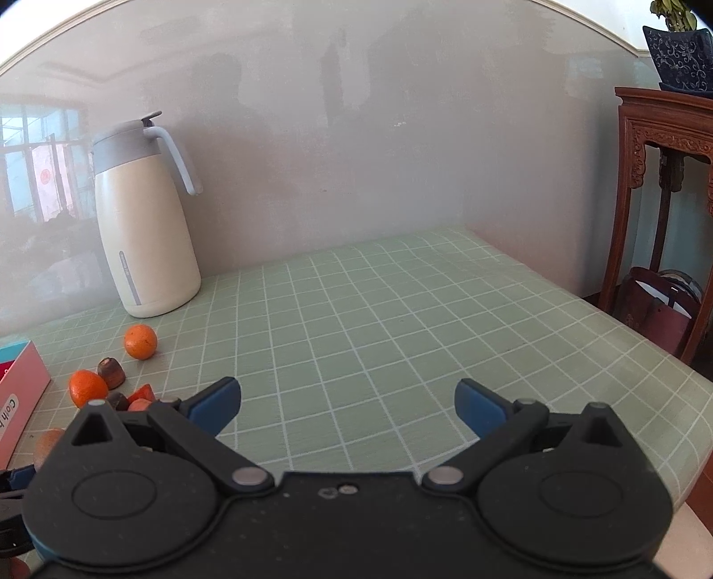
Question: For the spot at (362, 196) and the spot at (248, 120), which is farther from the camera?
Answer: the spot at (362, 196)

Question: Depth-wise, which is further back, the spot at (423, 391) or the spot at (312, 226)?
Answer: the spot at (312, 226)

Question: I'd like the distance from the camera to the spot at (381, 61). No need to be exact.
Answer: ~17 in

